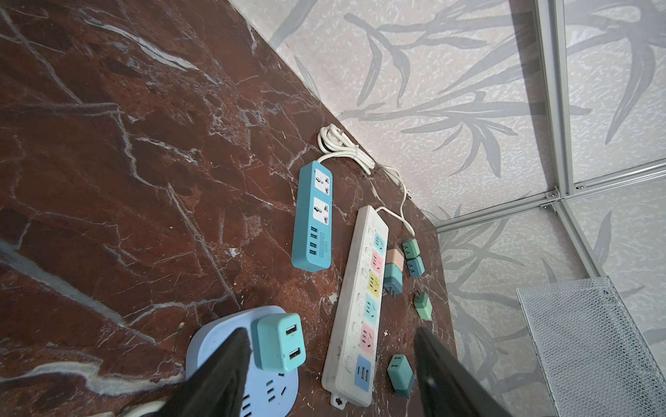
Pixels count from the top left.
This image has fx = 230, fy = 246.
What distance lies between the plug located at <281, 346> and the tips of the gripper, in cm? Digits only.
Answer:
12.6
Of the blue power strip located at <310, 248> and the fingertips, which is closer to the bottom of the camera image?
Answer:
the fingertips
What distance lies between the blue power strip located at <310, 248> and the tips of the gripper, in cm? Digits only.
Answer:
22.6
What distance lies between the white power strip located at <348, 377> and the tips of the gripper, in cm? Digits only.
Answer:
26.4
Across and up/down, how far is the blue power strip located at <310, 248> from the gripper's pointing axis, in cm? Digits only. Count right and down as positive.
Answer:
(-2.5, 10.1)
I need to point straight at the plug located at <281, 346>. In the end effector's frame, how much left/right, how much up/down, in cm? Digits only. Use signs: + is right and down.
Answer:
(-4.1, 9.9)
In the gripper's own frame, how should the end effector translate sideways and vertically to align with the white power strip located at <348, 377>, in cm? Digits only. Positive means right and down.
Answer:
(2.3, 23.5)
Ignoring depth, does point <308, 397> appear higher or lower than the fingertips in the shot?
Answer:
lower
